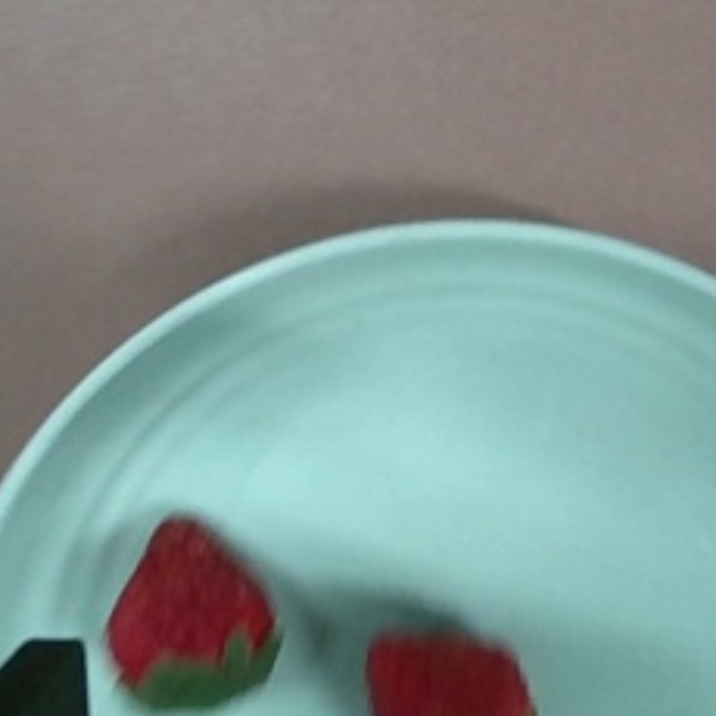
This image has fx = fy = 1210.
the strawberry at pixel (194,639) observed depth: 22.0 centimeters
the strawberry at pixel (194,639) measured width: 3.0 centimeters
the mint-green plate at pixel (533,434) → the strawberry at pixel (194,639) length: 7.6 centimeters
